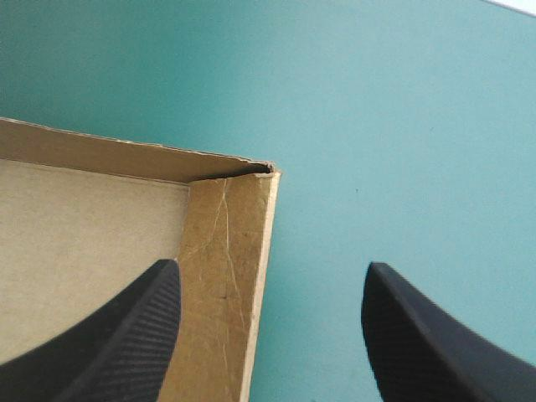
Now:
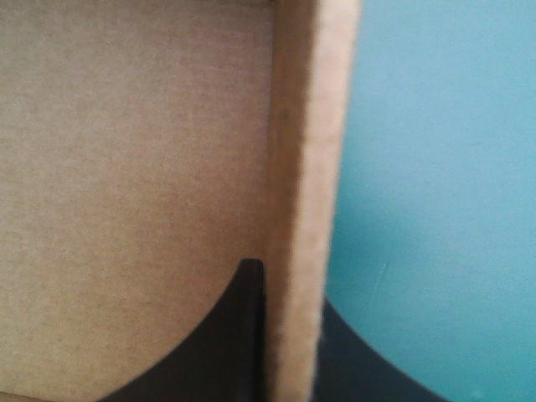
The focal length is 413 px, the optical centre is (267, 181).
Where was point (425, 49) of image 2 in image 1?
[307, 209]
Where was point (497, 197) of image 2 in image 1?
[334, 287]
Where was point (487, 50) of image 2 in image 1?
[334, 215]
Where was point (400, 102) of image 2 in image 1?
[293, 232]
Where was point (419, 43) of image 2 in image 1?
[304, 206]
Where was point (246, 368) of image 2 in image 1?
on the gripper
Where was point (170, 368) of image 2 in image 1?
on the gripper
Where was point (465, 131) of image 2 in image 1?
[321, 251]
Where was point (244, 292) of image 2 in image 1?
on the gripper
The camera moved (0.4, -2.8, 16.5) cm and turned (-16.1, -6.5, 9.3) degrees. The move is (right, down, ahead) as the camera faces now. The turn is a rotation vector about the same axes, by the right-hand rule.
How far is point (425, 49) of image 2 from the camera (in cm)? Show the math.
Same point in image 1: (307, 209)
Lens distortion: small
Without the rotation = (307, 209) rotated by (16.1, 6.5, -9.3) degrees = (351, 80)
Disparity in x = 351 - 425 = -74 px
Pixels from centre = 351 - 267 = 84 px
Depth = (focal length * move right - pixels from centre * move ahead) / disparity = (413 * 0.4 - 84 * 16.5) / (-74) = (165.2 - 1386) / (-74) = -1220.8 / (-74) = 16.5 cm
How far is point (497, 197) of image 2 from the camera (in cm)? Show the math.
Same point in image 1: (334, 287)
Lens distortion: small
Without the rotation = (334, 287) rotated by (16.1, 6.5, -9.3) degrees = (388, 154)
Disparity in x = 388 - 497 = -109 px
Pixels from centre = 388 - 267 = 121 px
Depth = (focal length * move right - pixels from centre * move ahead) / disparity = (413 * 0.4 - 121 * 16.5) / (-109) = (165.2 - 1996.5) / (-109) = -1831.3 / (-109) = 16.8 cm
